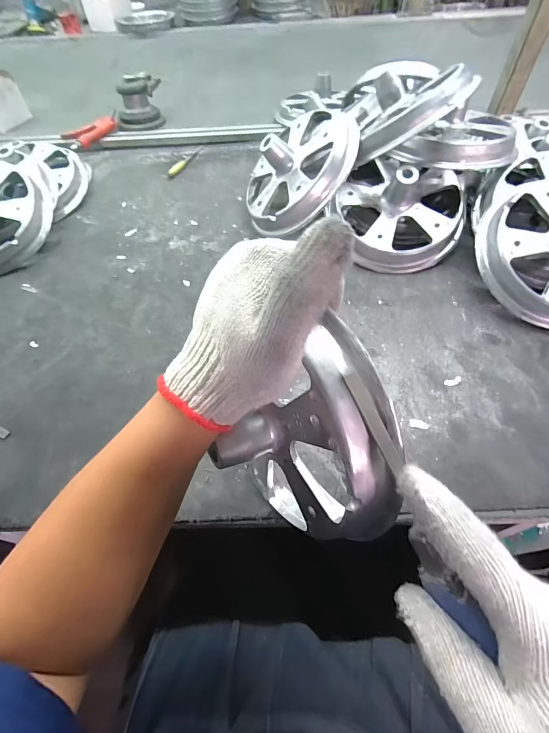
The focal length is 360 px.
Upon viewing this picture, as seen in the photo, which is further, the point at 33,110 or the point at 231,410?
the point at 33,110

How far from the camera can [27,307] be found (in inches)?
21.07

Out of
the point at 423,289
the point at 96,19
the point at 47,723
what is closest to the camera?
the point at 47,723

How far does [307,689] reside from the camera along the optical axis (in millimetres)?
375

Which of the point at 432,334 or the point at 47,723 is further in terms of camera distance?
the point at 432,334

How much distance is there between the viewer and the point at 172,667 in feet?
1.290

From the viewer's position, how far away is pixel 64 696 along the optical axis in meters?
0.232

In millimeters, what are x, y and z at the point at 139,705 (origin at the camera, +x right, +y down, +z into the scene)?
(-139, 348, 369)

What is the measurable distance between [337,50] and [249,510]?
136.5 cm

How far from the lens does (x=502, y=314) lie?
1.609ft

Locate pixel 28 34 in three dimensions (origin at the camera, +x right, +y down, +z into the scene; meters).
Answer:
(-0.888, -1.197, 1.293)

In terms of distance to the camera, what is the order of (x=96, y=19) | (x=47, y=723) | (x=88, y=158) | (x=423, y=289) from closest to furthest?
1. (x=47, y=723)
2. (x=423, y=289)
3. (x=88, y=158)
4. (x=96, y=19)

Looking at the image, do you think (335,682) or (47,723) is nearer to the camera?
(47,723)

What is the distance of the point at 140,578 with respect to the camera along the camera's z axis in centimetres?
26.2

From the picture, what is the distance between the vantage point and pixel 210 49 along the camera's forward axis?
3.943ft

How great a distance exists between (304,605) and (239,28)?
66.90 inches

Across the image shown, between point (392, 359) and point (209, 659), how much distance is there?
0.402 metres

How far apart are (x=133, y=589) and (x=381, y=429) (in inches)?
8.27

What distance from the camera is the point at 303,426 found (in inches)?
9.53

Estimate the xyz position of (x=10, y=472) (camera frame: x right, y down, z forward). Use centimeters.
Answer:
(-29.1, 11.7, 39.5)

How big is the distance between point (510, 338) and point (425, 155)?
288mm

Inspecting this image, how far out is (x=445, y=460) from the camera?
0.378 m

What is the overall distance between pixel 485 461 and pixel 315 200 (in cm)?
40.3
